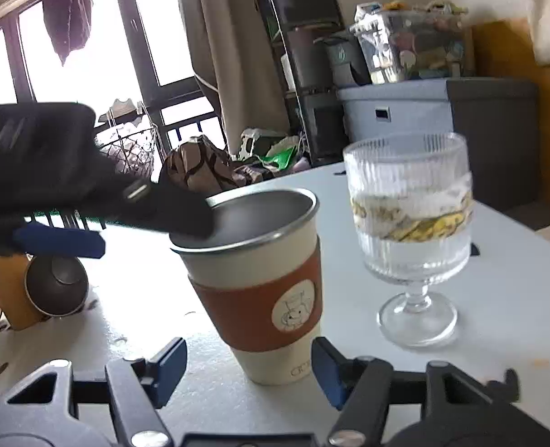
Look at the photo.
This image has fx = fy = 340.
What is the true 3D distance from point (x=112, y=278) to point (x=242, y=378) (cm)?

28.3

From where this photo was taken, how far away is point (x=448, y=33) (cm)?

81.1

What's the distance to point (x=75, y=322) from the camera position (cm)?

31.6

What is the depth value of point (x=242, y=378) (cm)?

20.3

